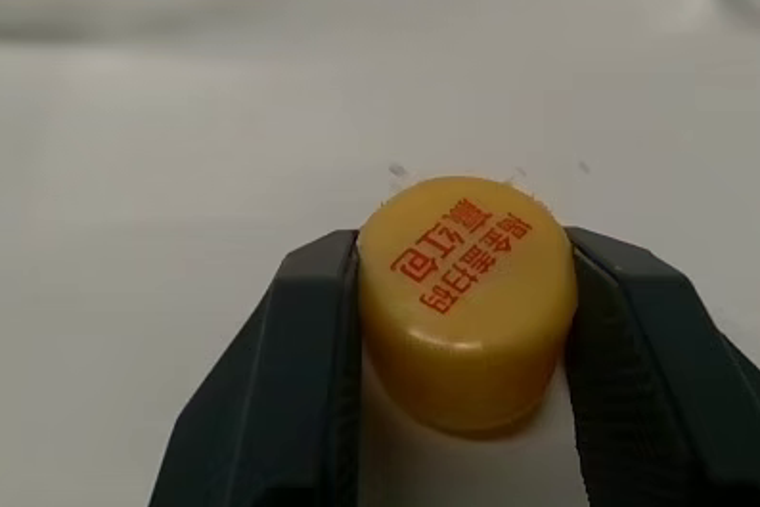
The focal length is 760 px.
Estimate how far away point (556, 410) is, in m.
0.10
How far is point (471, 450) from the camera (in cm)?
9.6
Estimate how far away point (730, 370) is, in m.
0.07
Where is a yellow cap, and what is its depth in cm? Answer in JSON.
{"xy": [466, 286], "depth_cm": 8.5}
